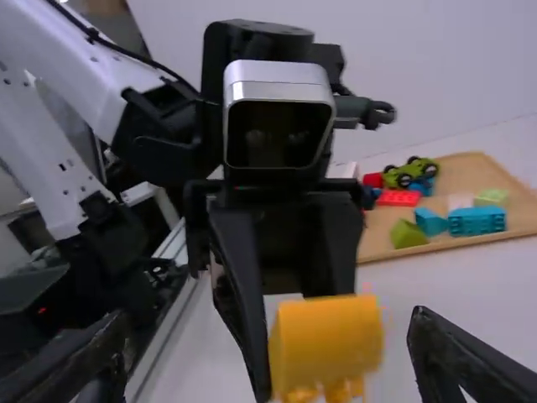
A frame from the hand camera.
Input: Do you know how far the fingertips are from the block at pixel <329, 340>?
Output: 1.7 cm
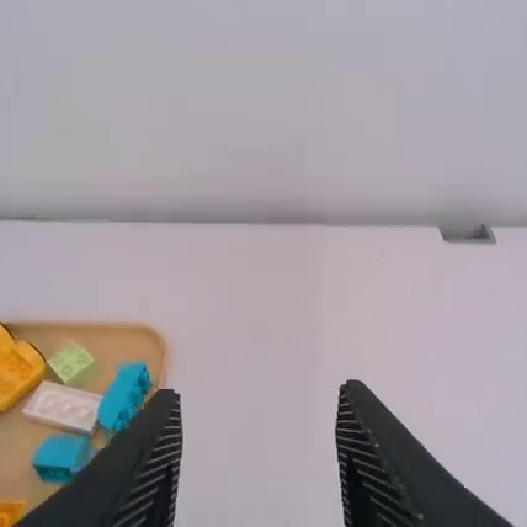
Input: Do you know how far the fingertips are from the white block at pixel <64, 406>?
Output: 37.0 cm
